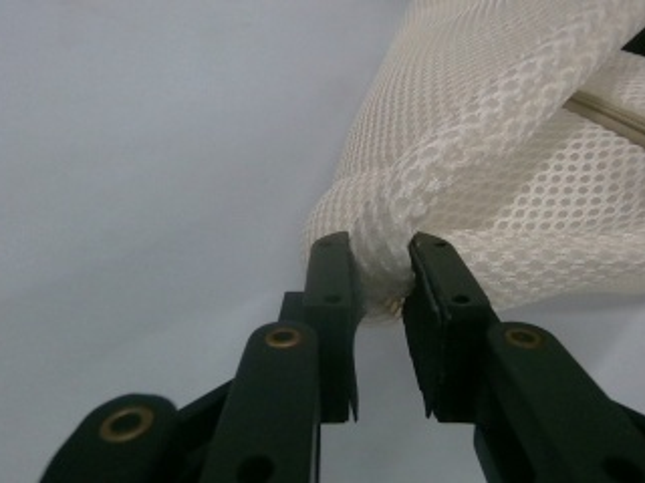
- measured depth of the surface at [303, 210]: 216 mm
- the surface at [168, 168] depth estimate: 206 mm
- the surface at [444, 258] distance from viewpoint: 92 mm
